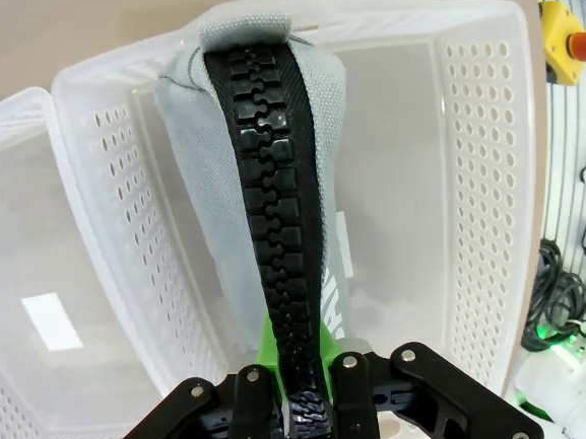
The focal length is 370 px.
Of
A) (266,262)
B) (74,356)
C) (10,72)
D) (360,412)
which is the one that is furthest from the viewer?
(74,356)

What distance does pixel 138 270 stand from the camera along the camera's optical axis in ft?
0.56

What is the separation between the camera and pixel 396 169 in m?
0.23

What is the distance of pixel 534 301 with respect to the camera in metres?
0.47

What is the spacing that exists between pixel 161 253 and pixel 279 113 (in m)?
0.14

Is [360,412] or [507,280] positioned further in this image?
[507,280]

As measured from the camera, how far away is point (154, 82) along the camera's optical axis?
18.7cm

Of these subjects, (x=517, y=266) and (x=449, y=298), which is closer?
(x=517, y=266)

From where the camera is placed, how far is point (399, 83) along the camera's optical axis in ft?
0.70

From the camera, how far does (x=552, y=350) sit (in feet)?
1.62

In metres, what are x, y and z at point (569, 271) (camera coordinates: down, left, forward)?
(0.084, -0.462, 0.490)

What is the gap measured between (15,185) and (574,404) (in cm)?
73.1

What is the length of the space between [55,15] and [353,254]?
9.72 inches

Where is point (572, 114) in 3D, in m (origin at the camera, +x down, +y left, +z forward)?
(-0.147, -0.390, 0.394)

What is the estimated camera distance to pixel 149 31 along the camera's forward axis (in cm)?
18.0

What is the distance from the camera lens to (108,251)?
14.8 centimetres

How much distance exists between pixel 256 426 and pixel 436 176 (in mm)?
208

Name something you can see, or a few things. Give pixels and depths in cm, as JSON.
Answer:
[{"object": "zipper", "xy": [270, 206], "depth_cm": 9.7}]
